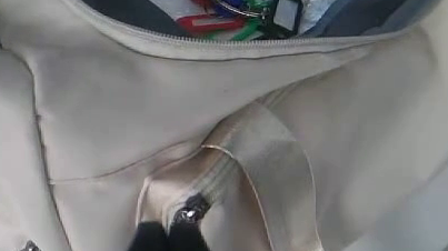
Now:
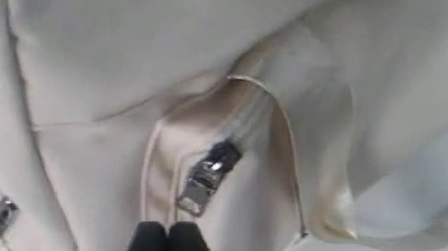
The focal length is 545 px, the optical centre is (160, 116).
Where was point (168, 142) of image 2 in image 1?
[155, 195]
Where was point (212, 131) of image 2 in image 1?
[187, 187]
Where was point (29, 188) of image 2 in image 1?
[48, 230]
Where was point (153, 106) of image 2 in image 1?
[142, 167]
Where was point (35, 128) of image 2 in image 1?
[51, 182]
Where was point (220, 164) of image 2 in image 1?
[193, 213]
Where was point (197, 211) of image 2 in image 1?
out of view
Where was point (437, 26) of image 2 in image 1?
[393, 106]
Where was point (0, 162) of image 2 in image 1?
[25, 209]
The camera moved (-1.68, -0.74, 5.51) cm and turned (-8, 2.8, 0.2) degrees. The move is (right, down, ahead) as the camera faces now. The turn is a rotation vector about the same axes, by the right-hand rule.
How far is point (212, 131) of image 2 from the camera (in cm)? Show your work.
In image 1: (187, 187)
Lens distortion: small
Without the rotation = (187, 187) rotated by (8, -2.8, -0.2) degrees = (160, 110)
Shift in x = 160 - 212 = -52 px
Pixels from centre = 160 - 160 = 0 px
Depth = (focal length * move right - pixels from centre * move ahead) / shift = (545 * (-1.68) - 0 * 5.51) / (-52) = (-915.6 - 0) / (-52) = -915.6 / (-52) = 17.6 cm
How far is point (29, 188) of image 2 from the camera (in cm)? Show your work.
In image 1: (48, 230)
Lens distortion: small
Without the rotation = (48, 230) rotated by (8, -2.8, -0.2) degrees = (23, 154)
Shift in y = 154 - 188 = -34 px
Pixels from centre = 154 - 116 = 38 px
Depth = (focal length * move down - pixels from centre * move ahead) / shift = (545 * (-0.74) - 38 * 5.51) / (-34) = (-403.3 - 209.38) / (-34) = -612.68 / (-34) = 18.0 cm
